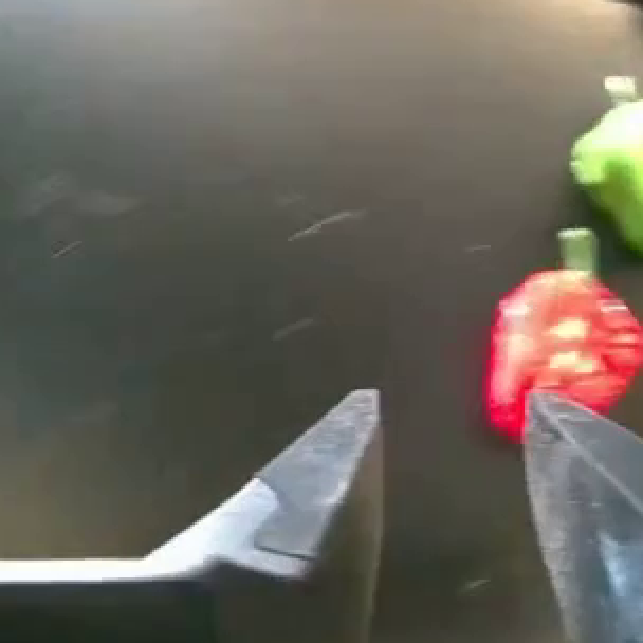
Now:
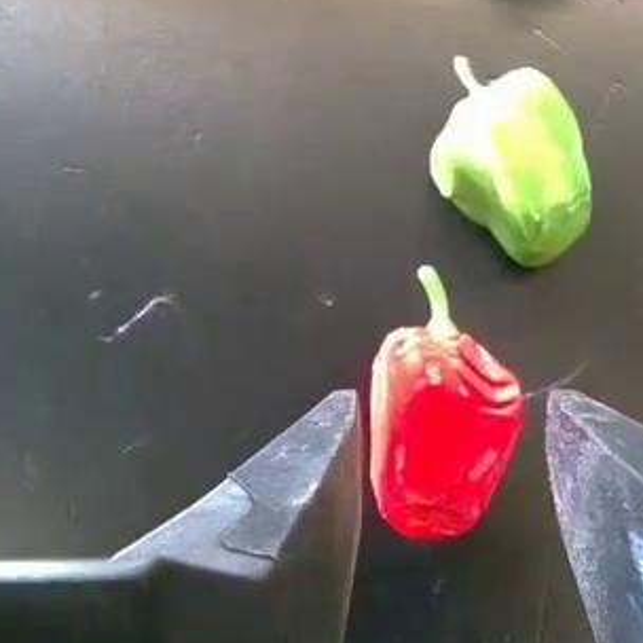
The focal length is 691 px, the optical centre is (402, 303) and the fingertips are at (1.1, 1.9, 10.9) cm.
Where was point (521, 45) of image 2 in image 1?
out of view
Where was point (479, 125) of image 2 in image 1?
[628, 131]
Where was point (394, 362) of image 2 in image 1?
[531, 299]
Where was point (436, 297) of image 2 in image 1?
[578, 254]
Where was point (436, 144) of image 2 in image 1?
[581, 142]
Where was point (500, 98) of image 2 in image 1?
out of view
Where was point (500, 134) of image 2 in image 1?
out of view
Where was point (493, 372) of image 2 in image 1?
[620, 321]
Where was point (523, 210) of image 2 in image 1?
out of view
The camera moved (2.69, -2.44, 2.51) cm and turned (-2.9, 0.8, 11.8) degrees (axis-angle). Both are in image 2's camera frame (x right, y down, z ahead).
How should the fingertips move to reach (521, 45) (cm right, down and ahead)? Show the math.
Match in image 1: out of view, so can't triangulate
Depth by eye ≈ 16.9 cm
Right of the camera = (x - centre x) * depth / focal length = (521 - 402) * 16.9 / 691 = 2.9 cm
Down from the camera = (y - centre y) * depth / focal length = (45 - 303) * 16.9 / 691 = -6.3 cm
From the fingertips = (right, down, depth) - fingertips = (2.9, -6.3, 16.9) - (1.1, 1.9, 10.9) = (1.8, -8.2, 6.0) cm
Between the fingers? no
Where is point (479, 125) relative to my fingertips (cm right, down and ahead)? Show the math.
Match in image 1: (628, 131)
Lens distortion: small
Without the rotation = (628, 131) rotated by (2.9, -0.8, -11.8) degrees = (577, 52)
Parallax in x = 577 - 479 = 98 px
Pixels from centre = 577 - 402 = 175 px
Depth = (focal length * move right - pixels from centre * move ahead) / parallax = (691 * 2.69 - 175 * 2.51) / 98 = (1858.79 - 439.25) / 98 = 1419.54 / 98 = 14.5 cm
Right of the camera = (x - centre x) * depth / focal length = (479 - 402) * 14.5 / 691 = 1.6 cm
Down from the camera = (y - centre y) * depth / focal length = (125 - 303) * 14.5 / 691 = -3.7 cm
From the fingertips = (right, down, depth) - fingertips = (1.6, -3.7, 14.5) - (1.1, 1.9, 10.9) = (0.5, -5.6, 3.6) cm
Between the fingers? no
